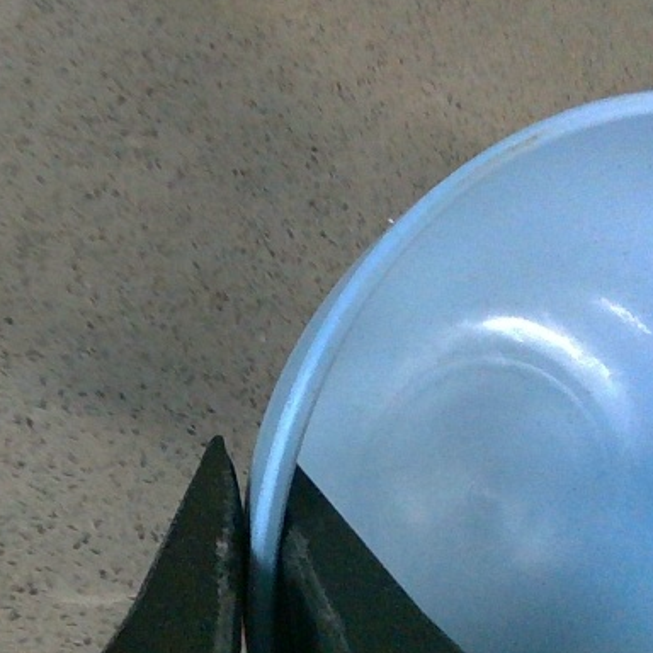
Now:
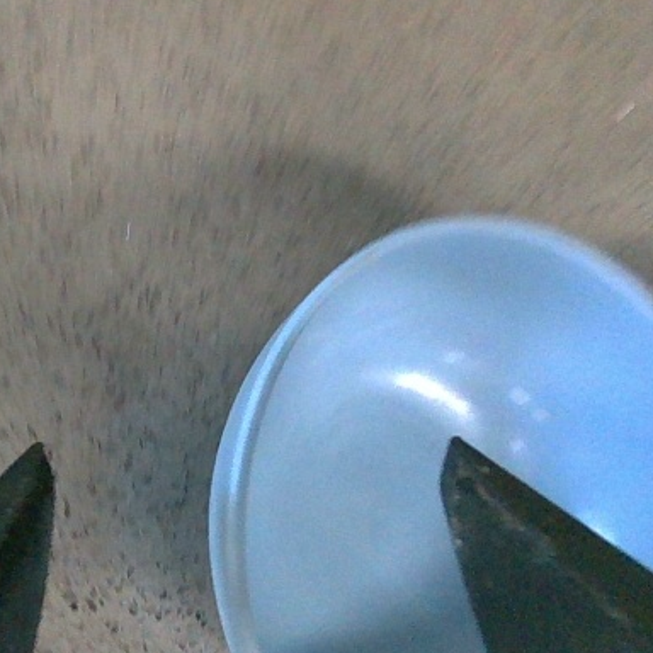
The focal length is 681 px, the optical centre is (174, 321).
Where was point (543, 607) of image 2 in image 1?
on the gripper
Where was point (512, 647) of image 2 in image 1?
on the gripper
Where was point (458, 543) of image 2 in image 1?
on the gripper
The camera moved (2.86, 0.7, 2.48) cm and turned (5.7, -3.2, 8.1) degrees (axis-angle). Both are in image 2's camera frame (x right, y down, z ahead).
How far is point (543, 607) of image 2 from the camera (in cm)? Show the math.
Same point in image 1: it moves with the camera, so can't triangulate
Depth ~ 7.7 cm
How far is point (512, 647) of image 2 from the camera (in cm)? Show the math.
Same point in image 1: it moves with the camera, so can't triangulate
Depth ~ 8.3 cm
